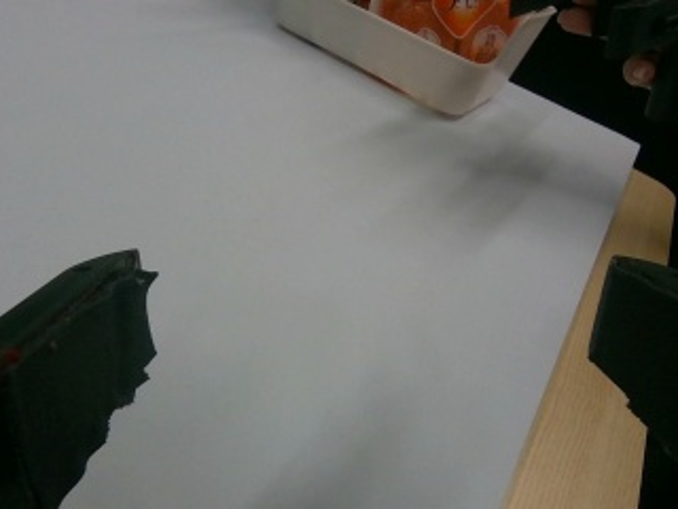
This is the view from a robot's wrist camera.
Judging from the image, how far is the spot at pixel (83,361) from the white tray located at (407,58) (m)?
Somewhere around 0.381 m.
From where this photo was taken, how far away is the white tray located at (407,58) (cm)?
Close to 38.9 cm.
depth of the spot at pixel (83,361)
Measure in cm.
Estimated at 6.7 cm.
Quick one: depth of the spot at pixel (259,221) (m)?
The spot at pixel (259,221) sits about 0.237 m away.
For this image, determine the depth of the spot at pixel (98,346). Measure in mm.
Depth: 71 mm.
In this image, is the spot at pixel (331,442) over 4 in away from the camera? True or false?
True.
